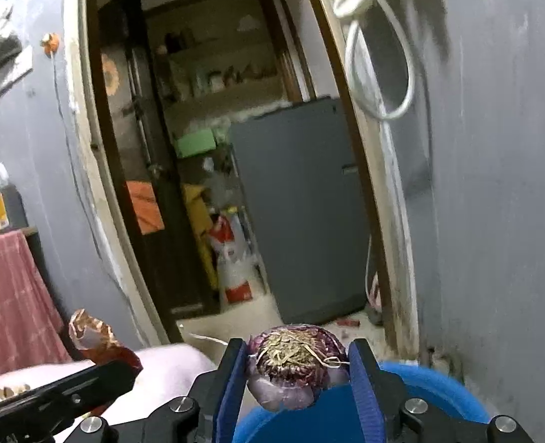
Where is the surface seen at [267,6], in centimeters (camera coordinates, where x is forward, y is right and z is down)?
(174.2, -5.8, -149.1)

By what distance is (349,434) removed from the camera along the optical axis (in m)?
0.328

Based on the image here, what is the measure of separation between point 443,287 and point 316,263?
1.636 ft

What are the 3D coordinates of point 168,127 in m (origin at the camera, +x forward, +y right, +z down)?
(1.871, -0.673, -0.628)

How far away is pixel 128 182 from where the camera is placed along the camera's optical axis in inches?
59.04

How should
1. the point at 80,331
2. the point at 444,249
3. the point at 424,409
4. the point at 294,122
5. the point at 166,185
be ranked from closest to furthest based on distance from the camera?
the point at 424,409, the point at 80,331, the point at 444,249, the point at 294,122, the point at 166,185

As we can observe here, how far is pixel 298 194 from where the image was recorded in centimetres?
110.3

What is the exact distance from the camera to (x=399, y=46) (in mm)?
652

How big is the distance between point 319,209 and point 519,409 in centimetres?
91.3

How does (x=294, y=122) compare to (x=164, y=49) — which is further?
(x=164, y=49)

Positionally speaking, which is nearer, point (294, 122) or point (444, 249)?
point (444, 249)

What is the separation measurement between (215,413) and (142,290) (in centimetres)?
78.2

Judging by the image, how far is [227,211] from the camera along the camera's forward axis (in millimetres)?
1733

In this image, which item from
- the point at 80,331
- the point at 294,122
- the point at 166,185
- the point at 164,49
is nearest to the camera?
the point at 80,331

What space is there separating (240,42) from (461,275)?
75.92 inches

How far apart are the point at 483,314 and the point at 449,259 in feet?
0.587

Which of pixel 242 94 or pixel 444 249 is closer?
pixel 444 249

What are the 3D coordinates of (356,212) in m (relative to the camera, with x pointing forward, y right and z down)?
(1.135, 0.316, -0.038)

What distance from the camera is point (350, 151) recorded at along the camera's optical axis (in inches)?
43.70

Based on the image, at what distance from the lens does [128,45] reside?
1397mm

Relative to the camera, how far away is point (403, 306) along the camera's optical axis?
81.0 centimetres

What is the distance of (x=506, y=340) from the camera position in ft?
1.622

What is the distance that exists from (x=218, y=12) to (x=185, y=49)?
0.365 m
